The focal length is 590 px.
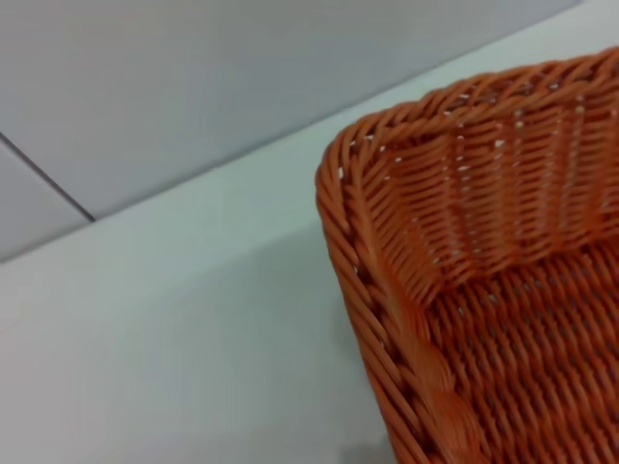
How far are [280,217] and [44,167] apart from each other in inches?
5.72

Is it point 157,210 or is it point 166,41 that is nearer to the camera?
point 166,41

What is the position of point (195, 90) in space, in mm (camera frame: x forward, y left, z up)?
(345, 63, 84)

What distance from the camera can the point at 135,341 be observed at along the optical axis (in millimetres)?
350

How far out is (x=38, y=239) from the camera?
0.40m

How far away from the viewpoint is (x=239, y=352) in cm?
33.1

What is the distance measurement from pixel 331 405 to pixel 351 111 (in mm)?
194

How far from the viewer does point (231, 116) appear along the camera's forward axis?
1.222 feet

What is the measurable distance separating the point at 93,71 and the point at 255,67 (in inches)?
3.53

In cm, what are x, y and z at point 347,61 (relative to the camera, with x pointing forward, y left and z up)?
(36.5, -2.8, 10.7)

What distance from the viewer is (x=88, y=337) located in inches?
14.13

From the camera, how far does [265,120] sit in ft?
1.26

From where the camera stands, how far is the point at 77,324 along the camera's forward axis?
36.6 centimetres

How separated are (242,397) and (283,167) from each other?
147mm

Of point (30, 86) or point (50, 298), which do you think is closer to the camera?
point (30, 86)

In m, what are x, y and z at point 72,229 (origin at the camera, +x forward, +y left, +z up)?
(0.405, 0.157, 0.003)

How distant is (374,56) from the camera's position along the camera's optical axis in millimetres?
369

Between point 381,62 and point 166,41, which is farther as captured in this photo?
point 381,62

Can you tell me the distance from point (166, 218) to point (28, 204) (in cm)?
8.7

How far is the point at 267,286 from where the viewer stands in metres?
0.34

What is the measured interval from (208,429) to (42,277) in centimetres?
16.3
